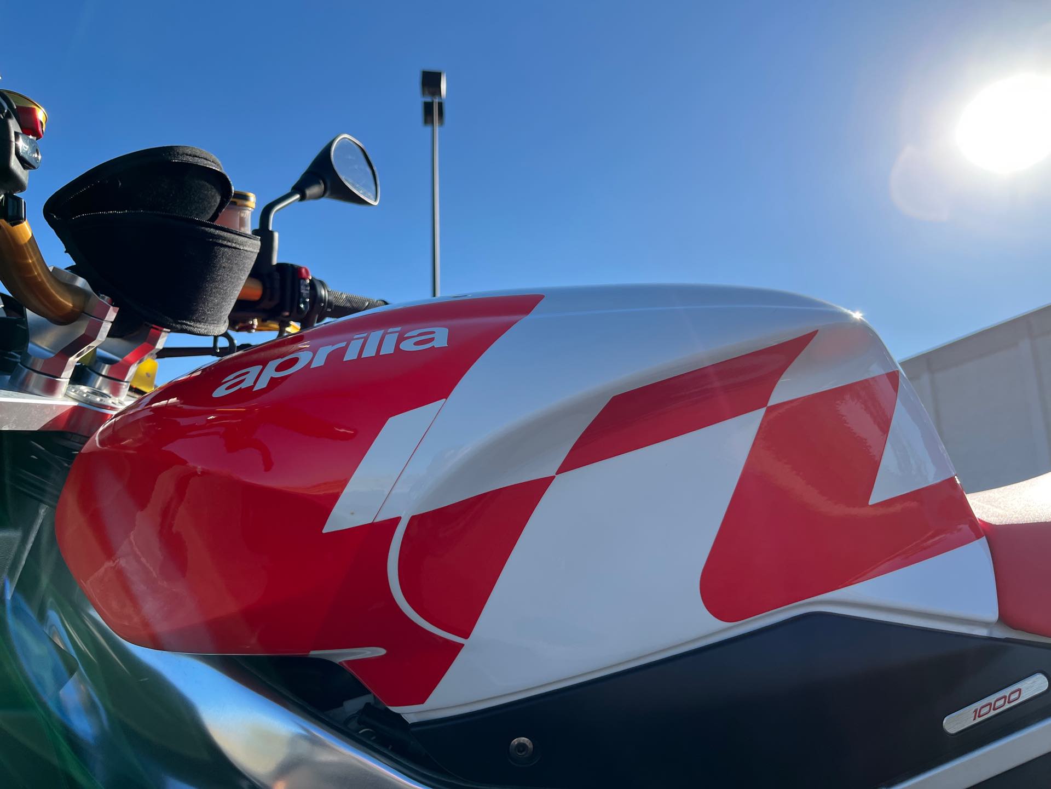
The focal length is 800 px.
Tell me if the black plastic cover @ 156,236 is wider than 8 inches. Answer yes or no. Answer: No.
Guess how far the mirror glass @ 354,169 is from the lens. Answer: ~35.6 inches.
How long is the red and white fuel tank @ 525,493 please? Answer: ~24.5 inches.
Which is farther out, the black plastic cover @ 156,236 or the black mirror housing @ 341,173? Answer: The black mirror housing.
